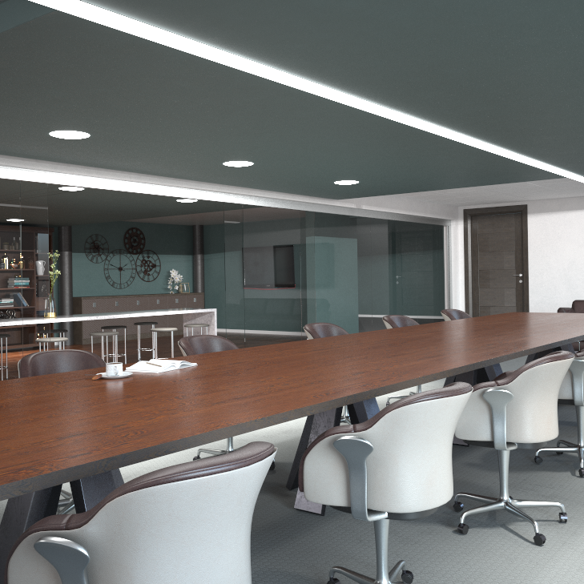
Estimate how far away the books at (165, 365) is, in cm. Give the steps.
Edge pixels: (129, 366), (196, 365)
Physical size ≈ 29.4 cm
Size in pixels = √((196 − 129)² + (366 − 365)²) = 67 px
Focal length ≈ 710 px
Depth = focal length × physical size ÷ size in pixels = 710 × 29.4 ÷ 67 = 311.6 cm
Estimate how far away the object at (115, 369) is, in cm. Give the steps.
Edge pixels: (96, 373), (132, 373)
Physical size ≈ 14.5 cm
Size in pixels = 132 − 96 = 36 px
Depth = focal length × physical size ÷ size in pixels = 710 × 14.5 ÷ 36 = 286.0 cm
